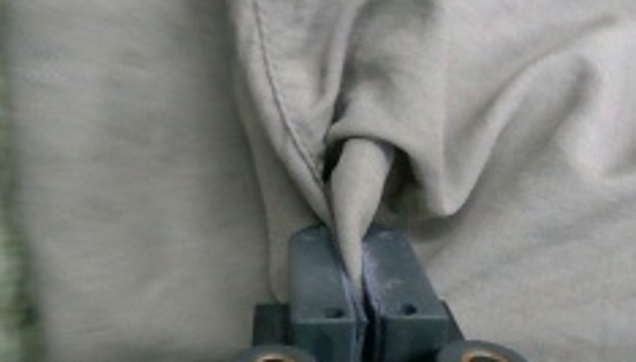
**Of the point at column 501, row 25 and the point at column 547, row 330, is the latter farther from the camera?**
No

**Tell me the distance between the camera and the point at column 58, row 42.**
Roughly 120 millimetres.

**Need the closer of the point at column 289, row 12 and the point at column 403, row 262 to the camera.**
Pretty sure it's the point at column 403, row 262.

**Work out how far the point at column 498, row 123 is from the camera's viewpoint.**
Roughly 126 millimetres from the viewpoint.

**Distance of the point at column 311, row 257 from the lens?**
About 92 millimetres.

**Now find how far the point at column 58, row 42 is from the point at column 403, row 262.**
Looks like 83 millimetres.

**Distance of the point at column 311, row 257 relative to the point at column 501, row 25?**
It's about 85 millimetres.

